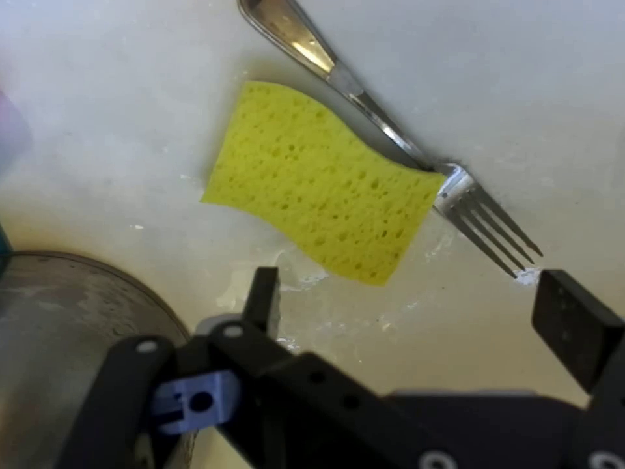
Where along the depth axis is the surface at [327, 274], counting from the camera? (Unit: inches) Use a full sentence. In camera coordinates, the surface at [327, 274] has a depth of 11.5 in.
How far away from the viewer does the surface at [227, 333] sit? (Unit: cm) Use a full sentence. Looking through the camera, the surface at [227, 333] is about 11.4 cm away.
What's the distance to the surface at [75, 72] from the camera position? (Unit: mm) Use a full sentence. From where the picture was taken, the surface at [75, 72] is about 252 mm away.
